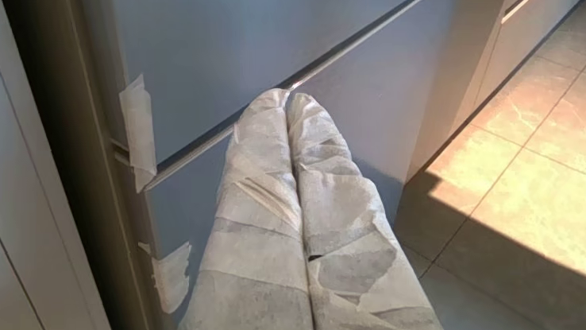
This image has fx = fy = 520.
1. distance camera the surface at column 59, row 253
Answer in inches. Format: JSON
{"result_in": 19.3}
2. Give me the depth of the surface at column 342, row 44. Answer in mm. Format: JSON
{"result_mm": 628}
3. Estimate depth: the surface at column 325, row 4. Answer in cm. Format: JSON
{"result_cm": 53.8}
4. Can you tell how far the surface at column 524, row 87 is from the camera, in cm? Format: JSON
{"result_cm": 202.3}
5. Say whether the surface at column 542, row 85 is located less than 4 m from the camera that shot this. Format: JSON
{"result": true}
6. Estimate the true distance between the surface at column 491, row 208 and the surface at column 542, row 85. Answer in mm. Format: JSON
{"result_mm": 727}
